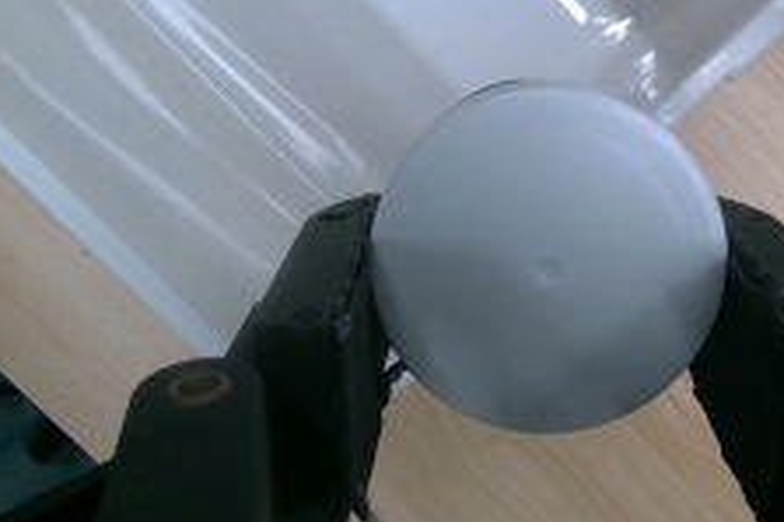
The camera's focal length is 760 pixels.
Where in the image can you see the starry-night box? This photo doesn't show any starry-night box.
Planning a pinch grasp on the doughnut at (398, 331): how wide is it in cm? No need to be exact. I don't see the doughnut anywhere in the frame.
